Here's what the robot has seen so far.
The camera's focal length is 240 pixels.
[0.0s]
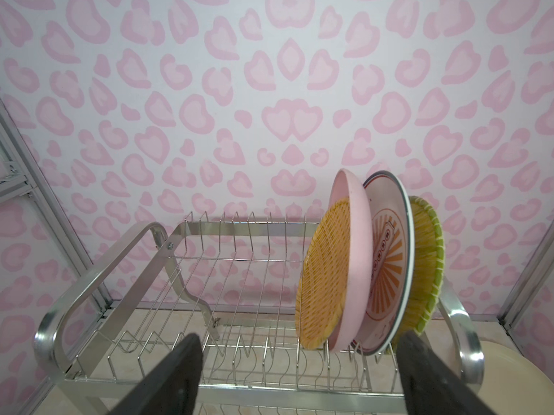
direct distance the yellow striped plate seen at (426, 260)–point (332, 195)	162mm
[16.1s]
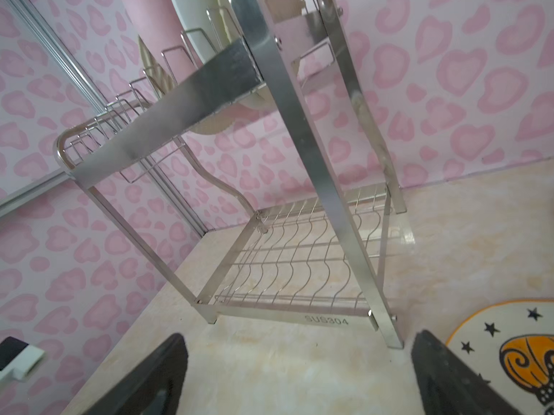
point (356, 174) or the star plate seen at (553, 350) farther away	point (356, 174)
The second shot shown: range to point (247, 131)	668mm
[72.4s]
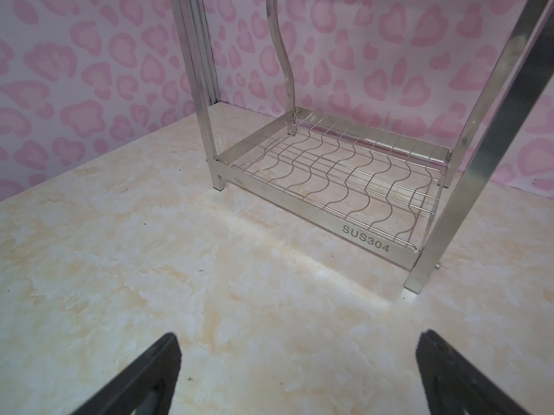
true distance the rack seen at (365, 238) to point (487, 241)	233mm
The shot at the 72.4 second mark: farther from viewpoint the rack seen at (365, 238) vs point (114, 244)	point (114, 244)
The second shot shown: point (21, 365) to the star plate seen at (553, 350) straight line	583mm
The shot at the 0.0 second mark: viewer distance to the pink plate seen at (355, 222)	218mm
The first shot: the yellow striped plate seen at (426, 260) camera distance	226mm
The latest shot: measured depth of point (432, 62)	467mm
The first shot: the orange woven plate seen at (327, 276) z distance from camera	303mm
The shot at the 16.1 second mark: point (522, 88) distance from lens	379mm
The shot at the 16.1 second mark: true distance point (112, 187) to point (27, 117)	242mm
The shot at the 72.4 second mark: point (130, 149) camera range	627mm
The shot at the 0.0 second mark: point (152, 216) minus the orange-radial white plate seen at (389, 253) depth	399mm
